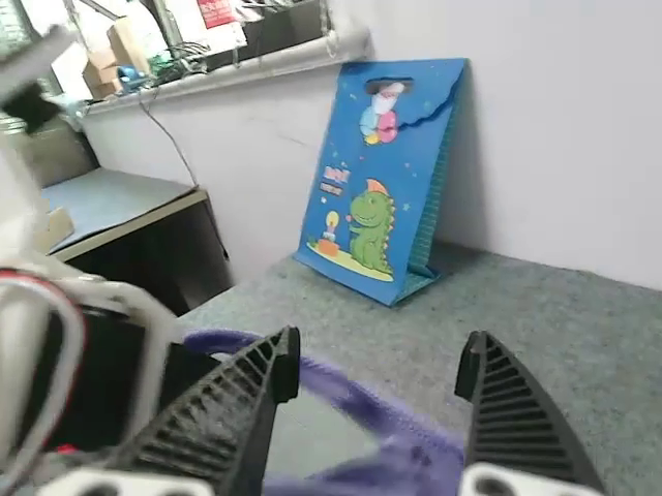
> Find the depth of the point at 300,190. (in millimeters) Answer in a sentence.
From where the picture was taken, the point at 300,190 is about 823 millimeters away.
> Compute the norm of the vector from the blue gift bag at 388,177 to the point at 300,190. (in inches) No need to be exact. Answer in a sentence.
The estimated distance from the point at 300,190 to the blue gift bag at 388,177 is 13 inches.
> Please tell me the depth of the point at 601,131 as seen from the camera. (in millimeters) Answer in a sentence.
The distance from the camera to the point at 601,131 is 405 millimeters.
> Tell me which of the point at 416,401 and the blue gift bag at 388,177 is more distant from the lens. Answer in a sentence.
Of the point at 416,401 and the blue gift bag at 388,177, the one sitting further away is the blue gift bag at 388,177.
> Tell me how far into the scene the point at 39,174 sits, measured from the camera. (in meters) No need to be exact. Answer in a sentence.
The z-distance from the camera to the point at 39,174 is 1.97 meters.
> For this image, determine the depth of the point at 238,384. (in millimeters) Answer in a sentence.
The z-distance from the camera to the point at 238,384 is 102 millimeters.
